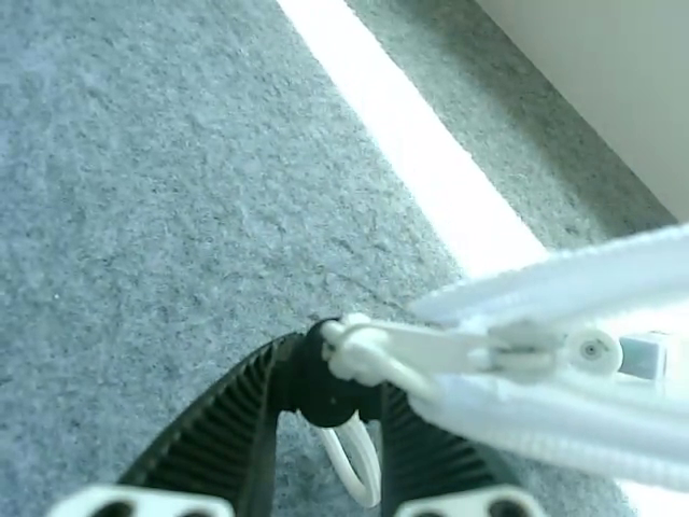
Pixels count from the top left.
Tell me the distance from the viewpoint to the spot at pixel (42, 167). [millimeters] Its depth is about 212 mm.
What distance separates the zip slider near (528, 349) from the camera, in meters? About 0.087 m from the camera.
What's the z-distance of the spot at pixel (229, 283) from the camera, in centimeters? 21.8 cm or so.
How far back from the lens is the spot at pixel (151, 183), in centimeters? Approximately 22.9 cm.
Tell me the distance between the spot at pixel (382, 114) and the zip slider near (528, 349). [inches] About 10.5 in.
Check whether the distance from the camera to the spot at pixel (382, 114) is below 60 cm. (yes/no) Yes
